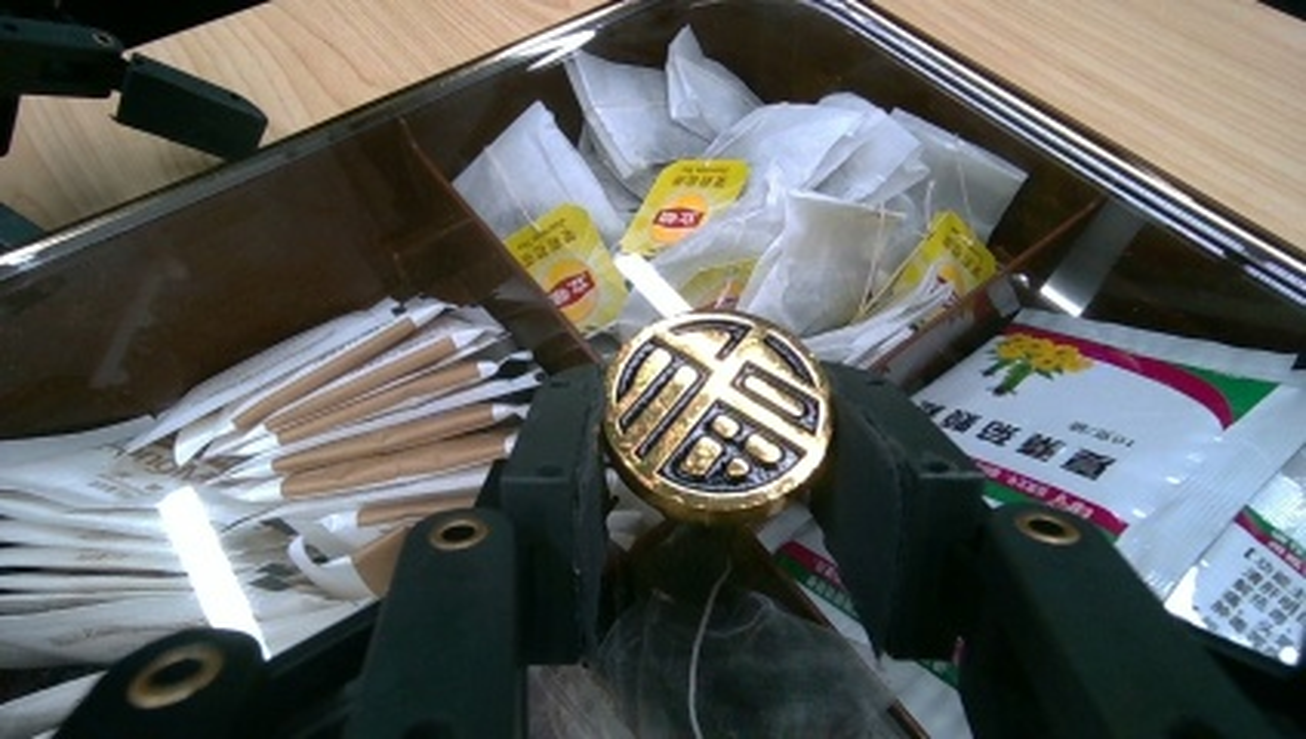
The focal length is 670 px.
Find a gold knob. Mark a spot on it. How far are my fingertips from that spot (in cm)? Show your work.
Where the fingertips would meet: pixel (704, 408), depth ≈ 11.2 cm
Gold knob: pixel (719, 423), depth ≈ 8.4 cm
Ahead = object depth - fingertip depth = 8.4 - 11.2 = -2.8 cm
Right of the fingertips ≈ 0.0 cm
Down from the fingertips ≈ 0.0 cm
Distance = √(ahead² + right² + down²) = √((-2.8)² + 0.0² + 0.0²) = 2.8 cm
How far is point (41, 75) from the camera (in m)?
0.20
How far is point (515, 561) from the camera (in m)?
0.06
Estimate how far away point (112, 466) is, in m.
0.14
